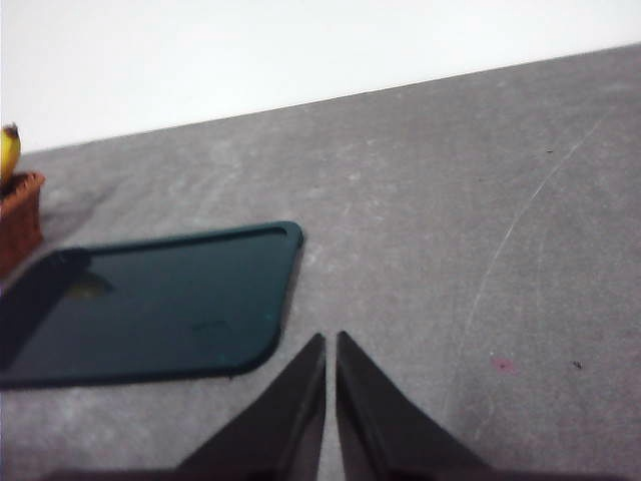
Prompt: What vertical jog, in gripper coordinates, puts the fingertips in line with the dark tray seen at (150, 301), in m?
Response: 0.10 meters down

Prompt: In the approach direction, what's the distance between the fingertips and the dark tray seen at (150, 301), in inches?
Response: 8 inches

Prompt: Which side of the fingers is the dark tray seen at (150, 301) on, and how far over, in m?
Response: 0.14 meters left

